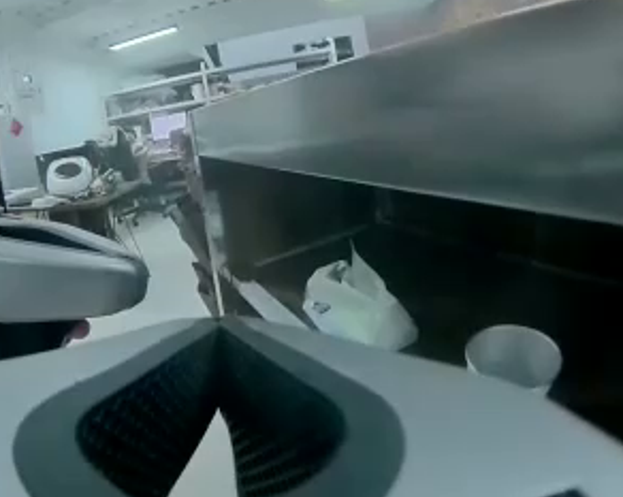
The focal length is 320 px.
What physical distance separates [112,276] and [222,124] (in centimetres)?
29.3

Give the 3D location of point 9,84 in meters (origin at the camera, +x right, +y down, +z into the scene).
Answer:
(-3.084, -1.517, 2.034)

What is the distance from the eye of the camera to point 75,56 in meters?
2.640

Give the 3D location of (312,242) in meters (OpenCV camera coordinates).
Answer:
(0.003, -0.012, 0.677)

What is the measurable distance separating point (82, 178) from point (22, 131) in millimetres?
1650

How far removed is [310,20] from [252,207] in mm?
3564

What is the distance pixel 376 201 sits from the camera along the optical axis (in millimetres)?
763

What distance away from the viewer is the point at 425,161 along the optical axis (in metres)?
0.162

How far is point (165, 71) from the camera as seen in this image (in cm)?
317.0

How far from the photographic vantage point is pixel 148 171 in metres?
3.129

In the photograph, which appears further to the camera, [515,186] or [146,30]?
[146,30]

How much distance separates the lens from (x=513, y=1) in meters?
2.142

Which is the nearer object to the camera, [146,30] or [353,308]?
[353,308]

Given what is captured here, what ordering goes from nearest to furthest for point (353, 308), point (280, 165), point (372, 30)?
point (280, 165), point (353, 308), point (372, 30)

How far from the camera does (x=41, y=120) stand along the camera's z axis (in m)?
2.470

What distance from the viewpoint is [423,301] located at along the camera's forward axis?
0.477 m

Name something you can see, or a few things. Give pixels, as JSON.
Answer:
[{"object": "white paper cup", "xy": [513, 357]}]

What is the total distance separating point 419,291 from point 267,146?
33.8cm
